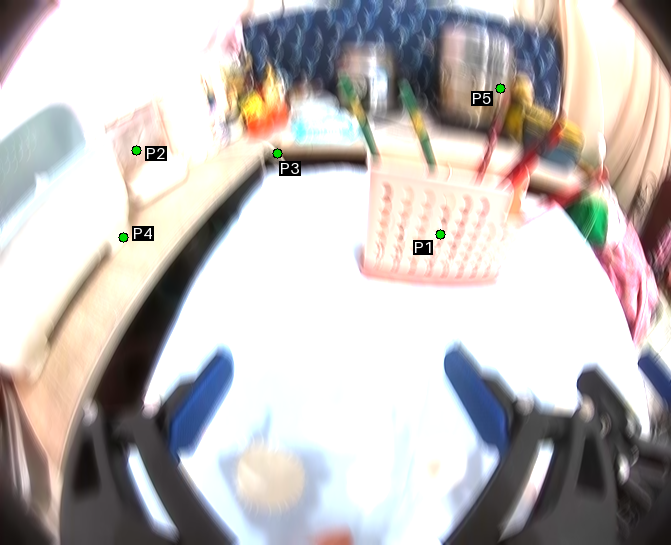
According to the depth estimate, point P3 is 62.1 cm from the camera.
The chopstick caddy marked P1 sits 23.6 cm from the camera.
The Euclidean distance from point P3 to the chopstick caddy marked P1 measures 53.8 cm.
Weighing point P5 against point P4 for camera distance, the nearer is point P4.
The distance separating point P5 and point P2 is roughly 99.4 cm.
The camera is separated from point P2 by 37.9 cm.
